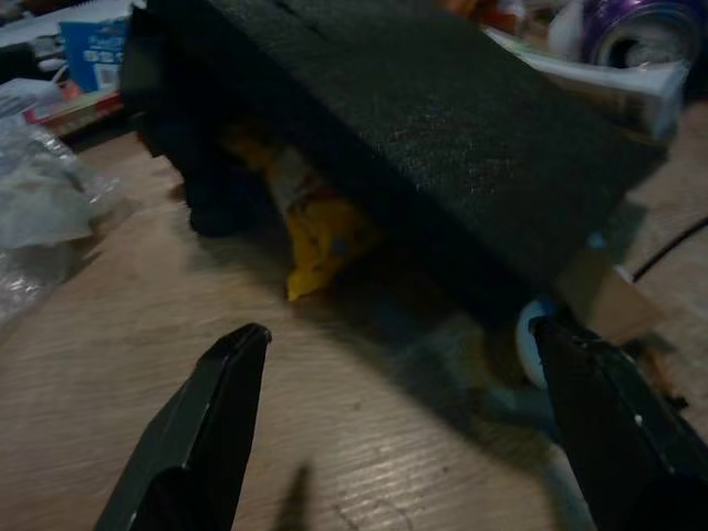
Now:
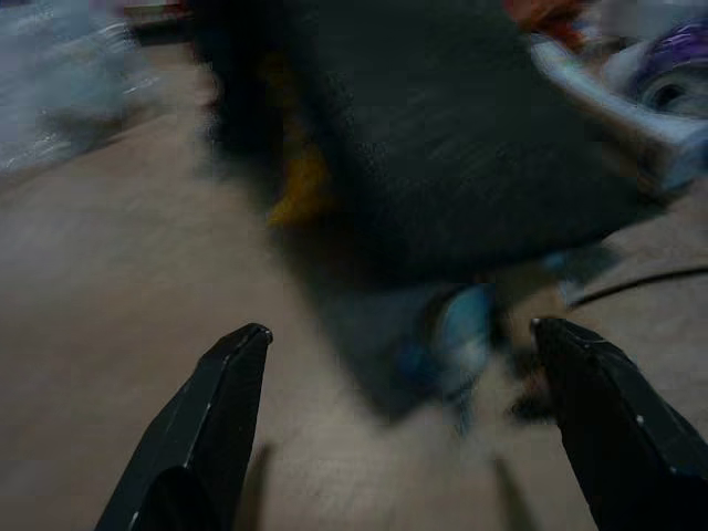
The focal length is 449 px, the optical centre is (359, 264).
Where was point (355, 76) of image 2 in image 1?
moved
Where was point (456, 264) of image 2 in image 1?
moved
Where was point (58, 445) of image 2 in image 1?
out of view
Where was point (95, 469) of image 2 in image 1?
out of view
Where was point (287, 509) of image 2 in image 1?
out of view
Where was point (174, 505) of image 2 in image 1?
on the gripper
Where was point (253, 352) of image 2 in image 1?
on the gripper
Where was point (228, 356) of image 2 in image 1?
on the gripper
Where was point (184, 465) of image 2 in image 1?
on the gripper
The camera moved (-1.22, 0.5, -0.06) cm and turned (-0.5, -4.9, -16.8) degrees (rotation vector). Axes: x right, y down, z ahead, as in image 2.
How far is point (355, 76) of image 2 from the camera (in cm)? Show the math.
Same point in image 1: it moved, so can't triangulate
Depth: about 14.5 cm
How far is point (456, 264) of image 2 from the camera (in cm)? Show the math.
Same point in image 1: it moved, so can't triangulate
Depth: about 12.9 cm
